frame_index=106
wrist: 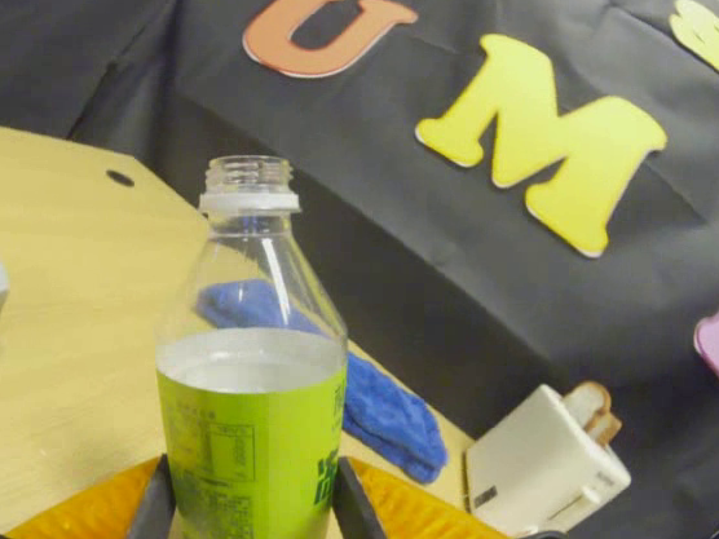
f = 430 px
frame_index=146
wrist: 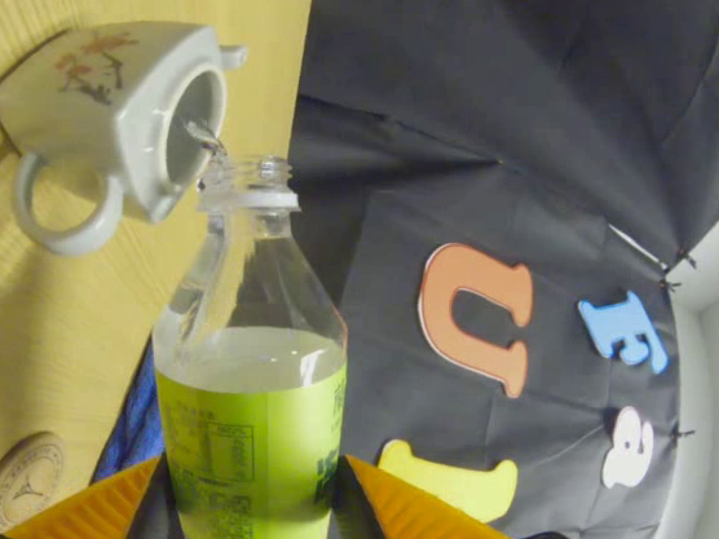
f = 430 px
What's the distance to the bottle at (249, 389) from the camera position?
~3.8 inches
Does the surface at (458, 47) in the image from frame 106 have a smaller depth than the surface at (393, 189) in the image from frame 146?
yes
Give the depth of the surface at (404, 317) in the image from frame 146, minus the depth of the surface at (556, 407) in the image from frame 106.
12.6 inches
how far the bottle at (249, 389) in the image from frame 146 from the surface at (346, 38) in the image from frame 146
~34.1 inches
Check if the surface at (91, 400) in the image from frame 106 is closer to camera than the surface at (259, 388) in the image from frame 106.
no
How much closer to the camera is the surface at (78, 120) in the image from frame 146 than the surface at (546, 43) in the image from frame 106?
21.0 inches
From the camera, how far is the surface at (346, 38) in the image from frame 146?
~29.2 inches
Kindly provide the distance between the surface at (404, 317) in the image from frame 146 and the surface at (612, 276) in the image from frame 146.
~32.5 inches
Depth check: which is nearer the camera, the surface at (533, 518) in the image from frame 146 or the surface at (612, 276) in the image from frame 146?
the surface at (533, 518) in the image from frame 146
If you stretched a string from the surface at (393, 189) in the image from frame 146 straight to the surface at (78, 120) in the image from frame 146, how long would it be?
~33.8 inches
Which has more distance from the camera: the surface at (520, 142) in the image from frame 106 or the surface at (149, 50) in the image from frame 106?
the surface at (149, 50) in the image from frame 106
